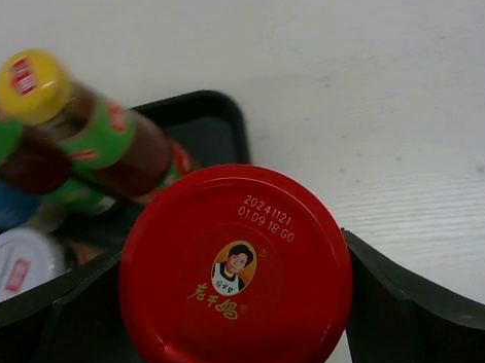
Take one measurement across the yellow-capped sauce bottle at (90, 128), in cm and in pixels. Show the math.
Real span ~ 3.8 cm
Endpoints: (71, 158), (110, 100)
Span in the image = sqrt((110 - 71)**2 + (158 - 100)**2) = 70 px
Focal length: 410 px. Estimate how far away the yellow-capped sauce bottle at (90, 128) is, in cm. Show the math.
Depth = focal length * real span / span in the image = 410 * 3.8 / 70 = 22.3 cm
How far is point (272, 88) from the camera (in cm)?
36.7
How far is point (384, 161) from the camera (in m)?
0.33
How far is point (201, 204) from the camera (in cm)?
11.1
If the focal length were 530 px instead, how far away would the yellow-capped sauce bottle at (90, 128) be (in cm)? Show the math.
Depth = focal length * real span / span in the image = 530 * 3.8 / 70 = 28.8 cm
